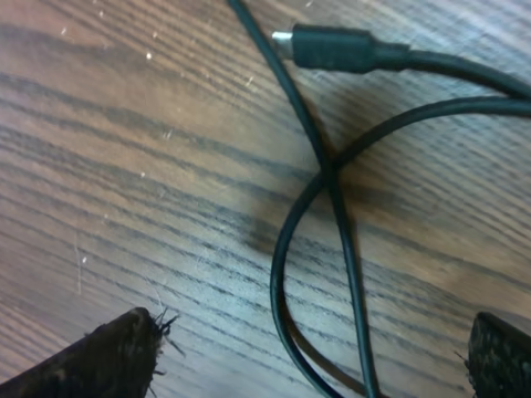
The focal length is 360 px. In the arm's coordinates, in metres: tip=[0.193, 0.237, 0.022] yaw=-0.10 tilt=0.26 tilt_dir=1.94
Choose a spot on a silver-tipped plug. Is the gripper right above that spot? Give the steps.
Silver-tipped plug: at (281, 37)
Going straight down, the gripper lands at: (330, 276)
Error right in the image ≈ -0.017 m
Error up in the image ≈ 0.080 m
Image right, in the arm's axes = (cos(yaw), sin(yaw)) = (cos(-0.10), sin(-0.10)) = (0.995, -0.100)
Image up, in the arm's axes = (-sin(yaw), cos(yaw)) = (0.100, 0.995)
Move = error right · image right + error up · image up = -0.017 · (0.995, -0.100) + 0.080 · (0.100, 0.995) = (-0.009, 0.081) m
Target = tip + move = (0.193, 0.237) + (-0.009, 0.081) = (0.184, 0.318) m
Distance to move = √((-0.009)² + 0.081²) = 0.081 m
Lined up (within 0.02 m)? 0.081 ≥ 0.02, so no
